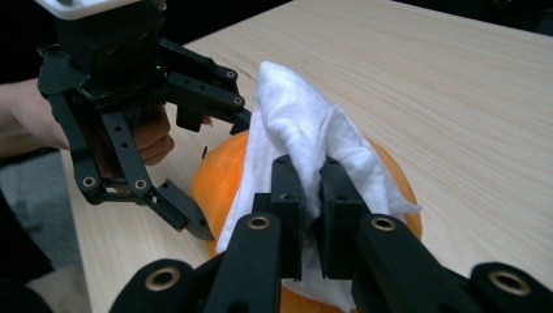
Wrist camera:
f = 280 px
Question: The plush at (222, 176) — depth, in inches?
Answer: Approx. 4.9 inches

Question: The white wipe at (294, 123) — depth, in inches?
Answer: Approx. 4.1 inches

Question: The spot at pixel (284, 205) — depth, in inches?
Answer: Approx. 2.9 inches

